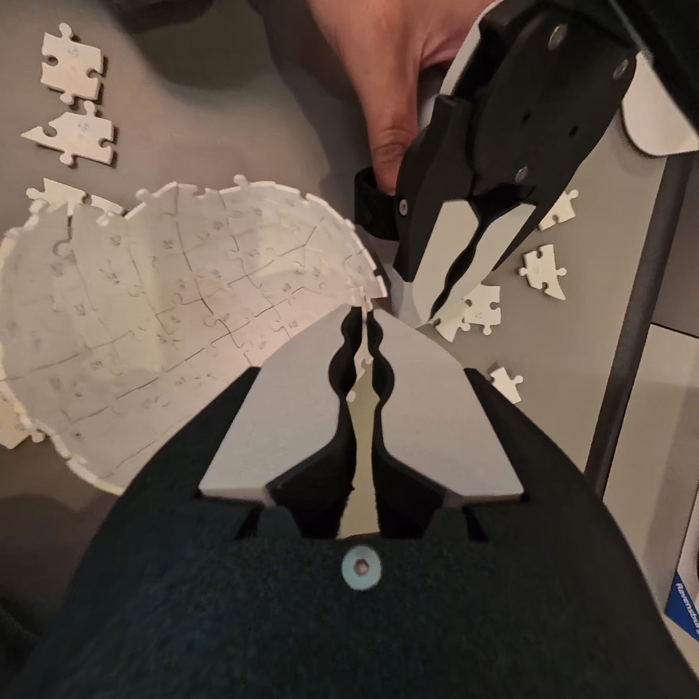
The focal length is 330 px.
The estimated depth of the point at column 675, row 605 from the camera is 25.9 cm.
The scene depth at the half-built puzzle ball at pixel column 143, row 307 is 16.0 cm.
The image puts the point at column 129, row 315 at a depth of 15.5 cm.
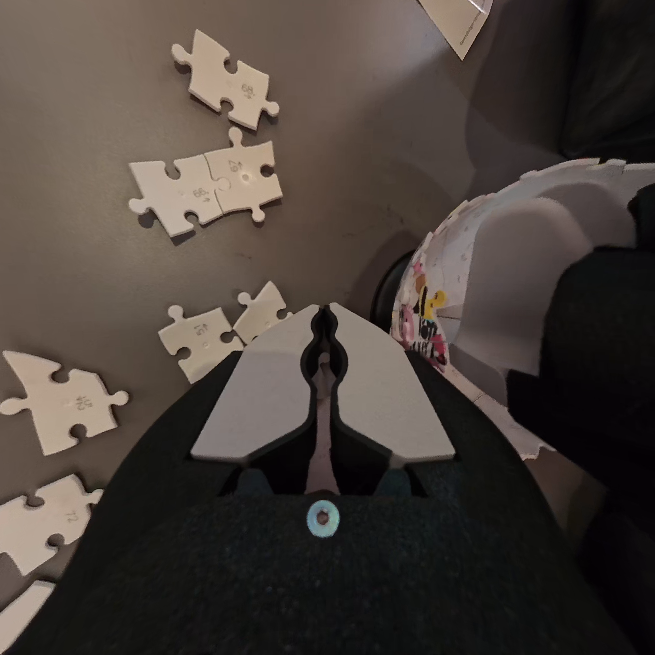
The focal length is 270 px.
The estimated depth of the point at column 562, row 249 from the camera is 6.2 cm.
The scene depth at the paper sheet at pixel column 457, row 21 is 16.5 cm.
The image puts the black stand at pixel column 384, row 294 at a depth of 16.0 cm.
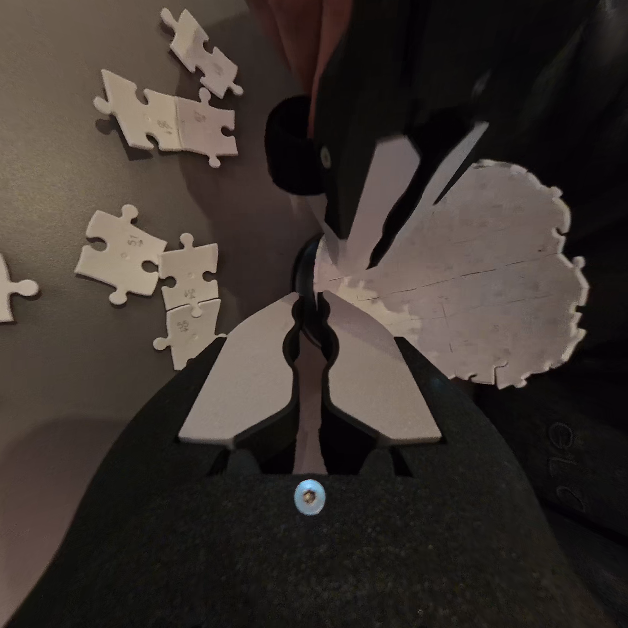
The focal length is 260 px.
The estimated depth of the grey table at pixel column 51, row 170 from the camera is 9.9 cm.
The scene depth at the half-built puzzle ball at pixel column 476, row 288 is 16.1 cm.
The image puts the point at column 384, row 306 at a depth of 18.7 cm.
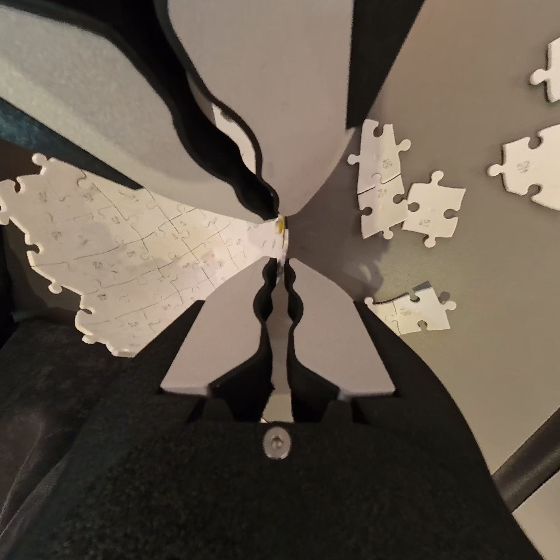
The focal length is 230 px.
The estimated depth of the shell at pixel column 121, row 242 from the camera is 15.7 cm.
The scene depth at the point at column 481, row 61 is 11.7 cm.
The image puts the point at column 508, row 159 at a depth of 12.0 cm.
